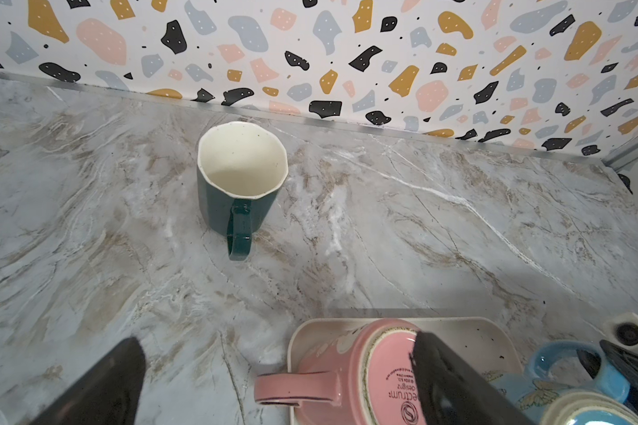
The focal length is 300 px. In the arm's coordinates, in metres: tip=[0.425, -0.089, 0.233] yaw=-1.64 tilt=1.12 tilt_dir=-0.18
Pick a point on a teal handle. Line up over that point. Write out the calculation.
Teal handle: pixel (239, 230)
Going straight down, the gripper lands at: (223, 400)
Error right in the image ≈ -0.006 m (as if seen from straight overhead; perspective puts the point's pixel right of the landing spot)
Error up in the image ≈ 0.106 m
Image right, in the arm's axes = (cos(yaw), sin(yaw)) = (cos(-1.64), sin(-1.64)) = (-0.069, -0.998)
Image up, in the arm's axes = (-sin(yaw), cos(yaw)) = (0.998, -0.069)
Move = error right × image right + error up × image up = -0.006 × (-0.069, -0.998) + 0.106 × (0.998, -0.069) = (0.106, -0.001) m
Target = tip + move = (0.425, -0.089) + (0.106, -0.001) = (0.531, -0.090) m
Length of the move = √(0.106² + (-0.001)²) = 0.106 m
Lined up to begin with (within 0.02 m)? 0.106 ≥ 0.02, so no
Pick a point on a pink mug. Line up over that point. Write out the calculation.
Pink mug: pixel (349, 391)
Going straight down, the gripper lands at: (223, 400)
Error right in the image ≈ 0.069 m
Error up in the image ≈ -0.001 m
Image right, in the arm's axes = (cos(yaw), sin(yaw)) = (cos(-1.64), sin(-1.64)) = (-0.069, -0.998)
Image up, in the arm's axes = (-sin(yaw), cos(yaw)) = (0.998, -0.069)
Move = error right × image right + error up × image up = 0.069 × (-0.069, -0.998) + (-0.001) × (0.998, -0.069) = (-0.006, -0.069) m
Target = tip + move = (0.425, -0.089) + (-0.006, -0.069) = (0.419, -0.158) m
Length of the move = √((-0.006)² + (-0.069)²) = 0.069 m
Lined up to begin with (within 0.02 m)? 0.069 ≥ 0.02, so no
